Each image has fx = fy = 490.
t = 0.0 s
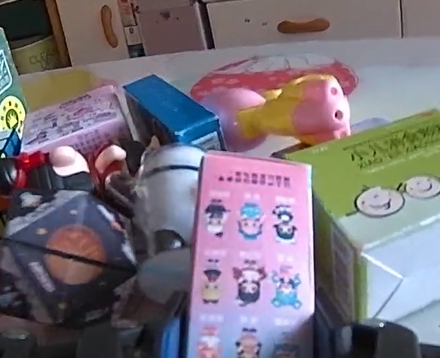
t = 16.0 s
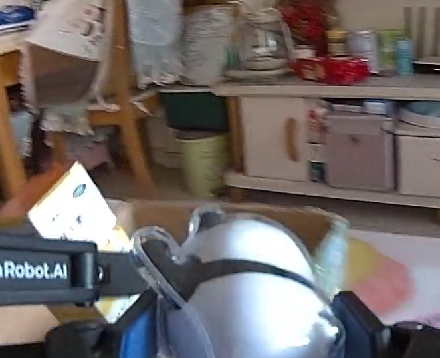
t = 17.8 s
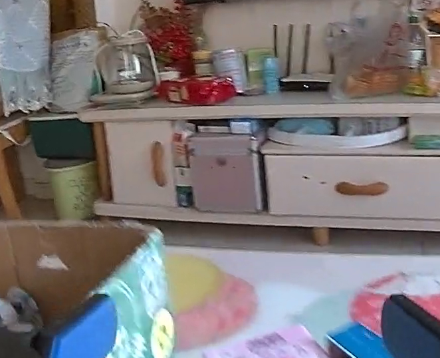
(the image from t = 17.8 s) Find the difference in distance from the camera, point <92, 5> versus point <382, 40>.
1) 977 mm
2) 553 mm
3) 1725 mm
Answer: 2
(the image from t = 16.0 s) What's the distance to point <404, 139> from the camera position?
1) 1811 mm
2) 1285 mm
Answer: 2
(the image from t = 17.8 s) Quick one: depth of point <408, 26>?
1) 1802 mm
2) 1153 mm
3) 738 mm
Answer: 2
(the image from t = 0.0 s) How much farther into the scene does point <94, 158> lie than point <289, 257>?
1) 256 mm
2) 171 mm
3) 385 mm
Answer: 2
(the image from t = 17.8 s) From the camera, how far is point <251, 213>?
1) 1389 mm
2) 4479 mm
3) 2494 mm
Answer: 1
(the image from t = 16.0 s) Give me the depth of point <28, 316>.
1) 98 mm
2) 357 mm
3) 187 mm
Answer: 2
